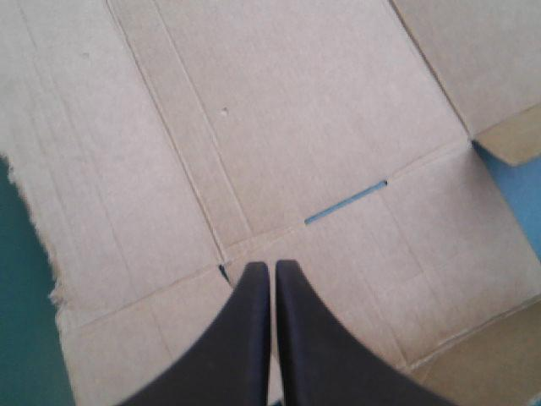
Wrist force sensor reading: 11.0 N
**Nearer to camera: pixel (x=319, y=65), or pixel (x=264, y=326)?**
pixel (x=264, y=326)

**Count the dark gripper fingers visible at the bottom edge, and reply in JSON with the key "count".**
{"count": 2}

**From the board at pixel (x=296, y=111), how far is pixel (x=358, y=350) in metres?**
0.219

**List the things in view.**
flattened cardboard, gripper fingers, blue-green surface

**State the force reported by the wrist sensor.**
11.0 N

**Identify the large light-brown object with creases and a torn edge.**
It is a flattened piece of cardboard, likely an unfolded box.

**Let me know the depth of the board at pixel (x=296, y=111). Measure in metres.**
0.278

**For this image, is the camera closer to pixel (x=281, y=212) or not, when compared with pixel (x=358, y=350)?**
No

